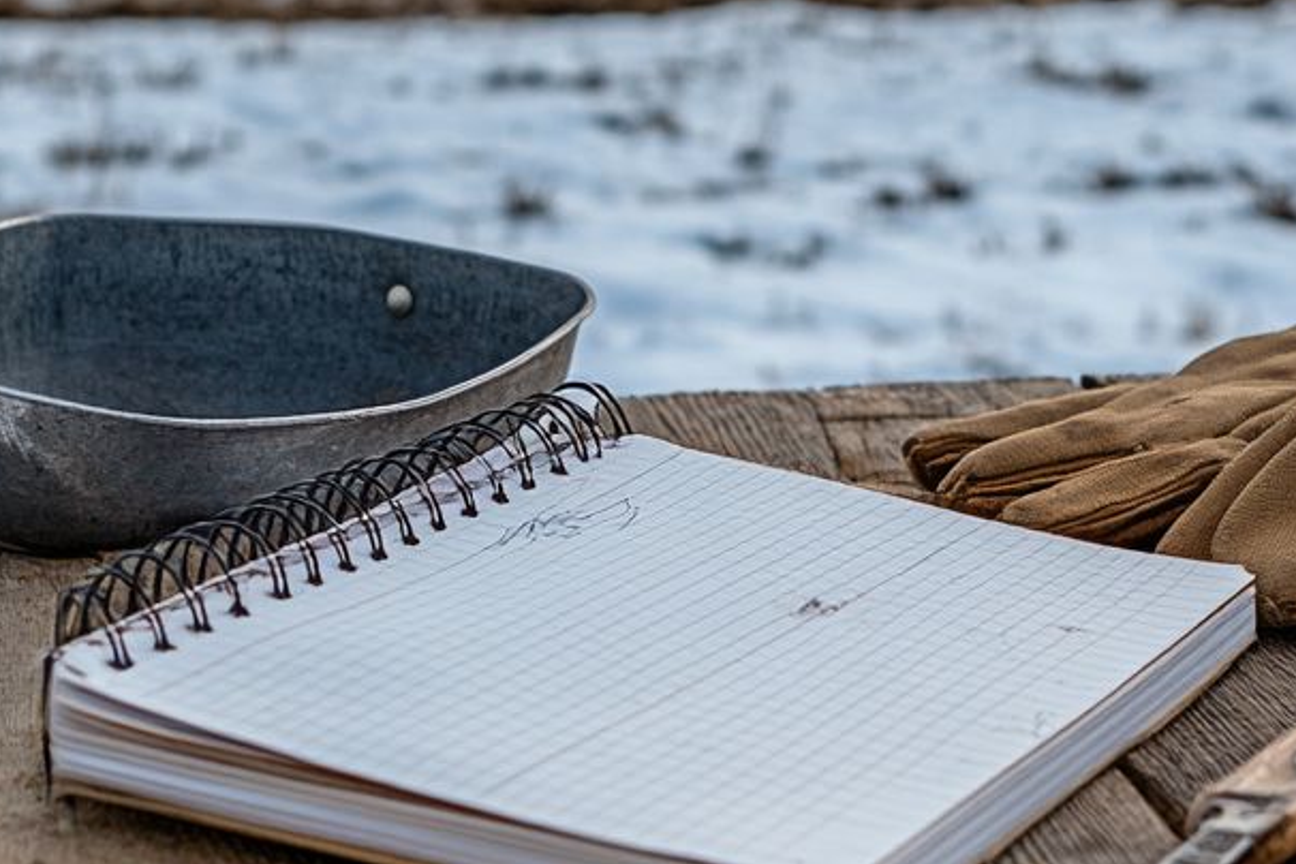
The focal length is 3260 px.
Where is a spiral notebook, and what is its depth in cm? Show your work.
Location: (629, 679)
Edge pixels: (50, 668), (1198, 689)
Span in pixels = √((1198 − 50)² + (689 − 668)²) = 1148 px
Actual span ≈ 19.5 cm
Distance from the camera = focal length × actual span ÷ span in pixels = 3260 × 19.5 ÷ 1148 = 55.4 cm
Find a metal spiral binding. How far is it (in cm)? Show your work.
Location: (334, 518)
Edge pixels: (54, 634), (619, 403)
Span in pixels = √((619 − 54)² + (634 − 403)²) = 610 px
Actual span ≈ 11.5 cm
Distance from the camera = focal length × actual span ÷ span in pixels = 3260 × 11.5 ÷ 610 = 61.5 cm
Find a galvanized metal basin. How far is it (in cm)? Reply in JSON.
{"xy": [182, 364], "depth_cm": 73.4}
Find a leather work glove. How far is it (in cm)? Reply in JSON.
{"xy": [1292, 450], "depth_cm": 63.6}
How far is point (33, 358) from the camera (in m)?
0.721
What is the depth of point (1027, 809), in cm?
53.3
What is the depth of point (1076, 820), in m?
0.541
